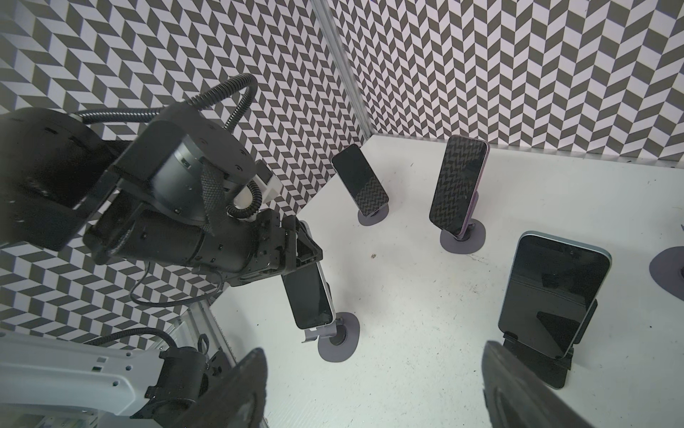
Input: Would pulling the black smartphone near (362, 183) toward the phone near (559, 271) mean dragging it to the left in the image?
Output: No.
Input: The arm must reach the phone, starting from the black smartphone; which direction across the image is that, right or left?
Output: Right.
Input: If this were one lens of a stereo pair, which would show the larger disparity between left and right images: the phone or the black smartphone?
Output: The phone.
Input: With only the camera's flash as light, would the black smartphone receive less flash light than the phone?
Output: Yes.
